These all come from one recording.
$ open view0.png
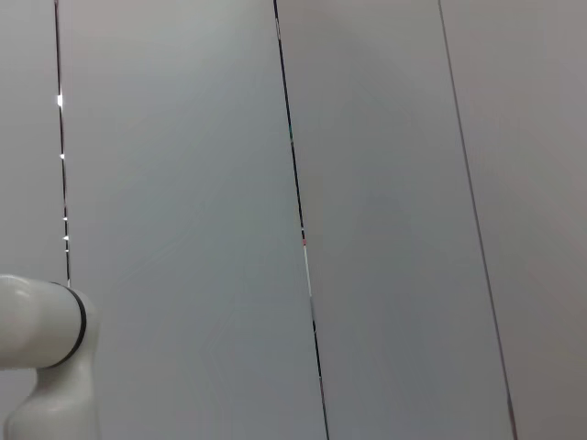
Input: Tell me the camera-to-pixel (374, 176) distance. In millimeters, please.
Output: 864 mm
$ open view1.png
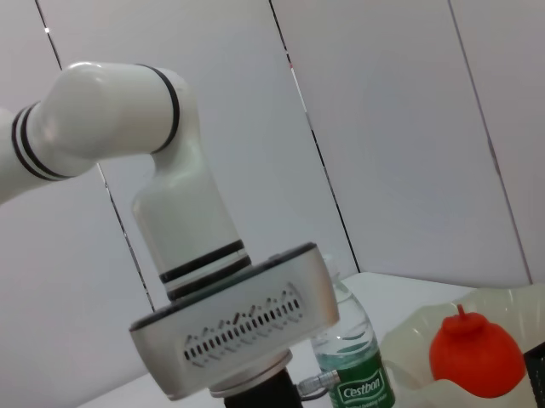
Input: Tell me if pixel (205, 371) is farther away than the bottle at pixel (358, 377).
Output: no
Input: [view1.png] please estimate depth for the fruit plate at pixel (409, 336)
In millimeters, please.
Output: 578 mm
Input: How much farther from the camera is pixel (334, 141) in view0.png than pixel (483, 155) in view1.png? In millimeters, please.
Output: 260 mm
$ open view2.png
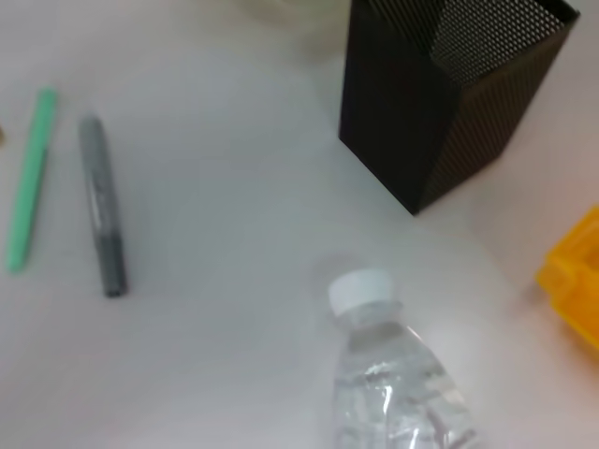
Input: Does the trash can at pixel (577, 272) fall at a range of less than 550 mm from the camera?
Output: yes
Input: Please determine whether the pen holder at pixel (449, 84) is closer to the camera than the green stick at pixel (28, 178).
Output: yes
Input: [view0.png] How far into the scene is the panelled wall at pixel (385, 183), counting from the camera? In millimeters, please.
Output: 843 mm
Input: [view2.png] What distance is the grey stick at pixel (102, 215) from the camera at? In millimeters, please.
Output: 312 mm
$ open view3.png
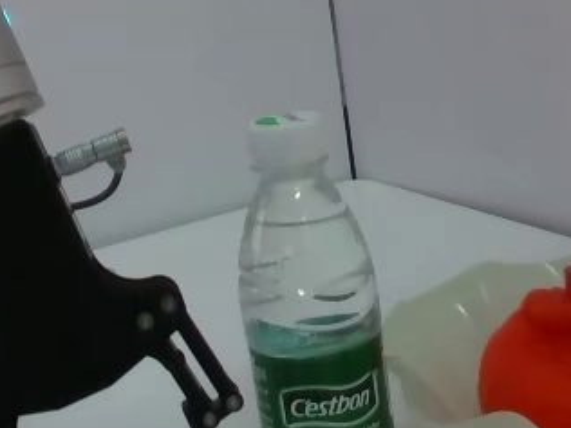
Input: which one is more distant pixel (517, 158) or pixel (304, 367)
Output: pixel (517, 158)
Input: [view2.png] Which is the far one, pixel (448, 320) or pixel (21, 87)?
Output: pixel (21, 87)
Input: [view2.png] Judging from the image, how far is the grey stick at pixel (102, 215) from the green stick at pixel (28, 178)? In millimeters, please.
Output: 52 mm
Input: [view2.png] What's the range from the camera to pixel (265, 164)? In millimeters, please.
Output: 340 mm
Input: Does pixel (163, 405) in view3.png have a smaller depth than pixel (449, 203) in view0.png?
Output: yes
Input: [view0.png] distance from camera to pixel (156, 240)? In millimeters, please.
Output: 910 mm
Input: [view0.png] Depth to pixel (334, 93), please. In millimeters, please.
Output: 954 mm
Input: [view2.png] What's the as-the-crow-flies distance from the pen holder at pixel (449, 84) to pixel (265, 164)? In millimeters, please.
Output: 139 mm
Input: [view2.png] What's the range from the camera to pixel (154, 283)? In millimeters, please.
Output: 306 mm
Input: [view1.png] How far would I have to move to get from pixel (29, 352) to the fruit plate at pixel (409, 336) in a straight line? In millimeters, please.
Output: 608 mm
